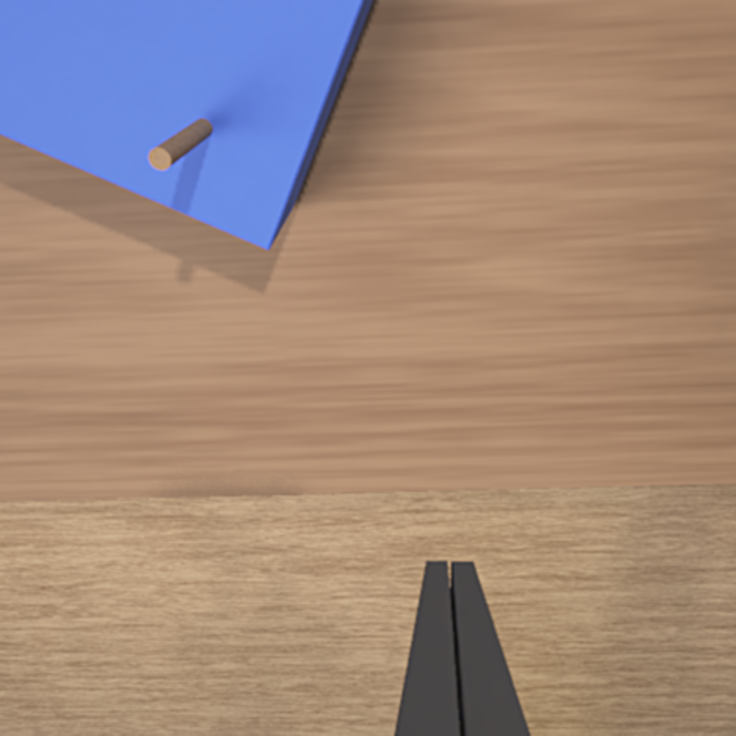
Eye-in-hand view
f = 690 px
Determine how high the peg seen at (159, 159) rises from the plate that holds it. About 3 cm.
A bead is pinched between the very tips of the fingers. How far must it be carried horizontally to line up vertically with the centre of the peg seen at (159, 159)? About 10 cm.
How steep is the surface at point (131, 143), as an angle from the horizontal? About 0°.
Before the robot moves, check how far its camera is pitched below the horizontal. About 59°.
